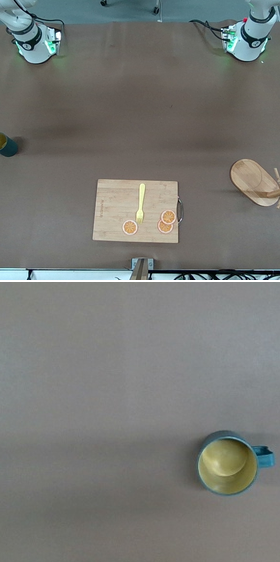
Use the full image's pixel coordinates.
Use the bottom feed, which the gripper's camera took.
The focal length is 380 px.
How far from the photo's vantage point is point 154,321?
0.578 m

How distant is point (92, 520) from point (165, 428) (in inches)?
7.65

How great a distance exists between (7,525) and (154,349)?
37.7cm

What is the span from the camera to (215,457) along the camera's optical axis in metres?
0.574

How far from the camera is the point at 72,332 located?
23.76 inches

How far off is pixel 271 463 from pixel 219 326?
22.0 centimetres

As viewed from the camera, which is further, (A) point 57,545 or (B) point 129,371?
(A) point 57,545

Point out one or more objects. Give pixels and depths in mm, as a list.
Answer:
- dark teal ribbed cup [228, 464]: 571 mm

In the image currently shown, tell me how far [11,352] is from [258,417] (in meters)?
0.393

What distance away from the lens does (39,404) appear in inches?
24.58

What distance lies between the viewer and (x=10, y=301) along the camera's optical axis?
617 mm

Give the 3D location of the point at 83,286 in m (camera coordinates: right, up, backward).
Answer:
(-0.081, 0.202, -0.593)

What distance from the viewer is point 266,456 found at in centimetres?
49.4

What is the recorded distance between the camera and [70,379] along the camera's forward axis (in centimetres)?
61.1

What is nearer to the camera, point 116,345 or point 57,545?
point 116,345

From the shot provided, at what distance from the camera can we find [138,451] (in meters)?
0.602

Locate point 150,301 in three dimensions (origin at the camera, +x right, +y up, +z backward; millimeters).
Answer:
(17, 181, -576)
